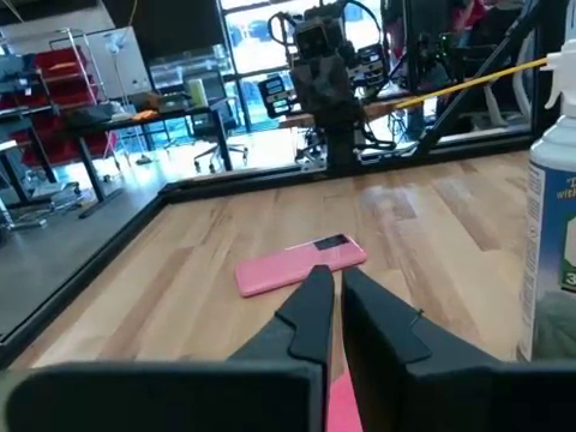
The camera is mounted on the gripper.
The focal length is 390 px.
Q: The spot at (57, 210) from the spot at (103, 405), distance? [centimeters] Round it. Number only.
A: 502
Q: The spot at (520, 358) from the spot at (87, 210), distance? [centimeters] Round it. Number only.
A: 441
Q: The spot at (539, 244) from the spot at (89, 213), distance? [centimeters] Round it. Number only.
A: 440
Q: What distance separates the spot at (89, 213) from the camera? [centimeters] Round it. Number only.
A: 404
Q: What is the depth value of the spot at (57, 210)? [centimeters] Round it. Number only.
A: 437
Q: Which is at less depth: the spot at (103, 405) or the spot at (539, 244)?
A: spot at (103, 405)
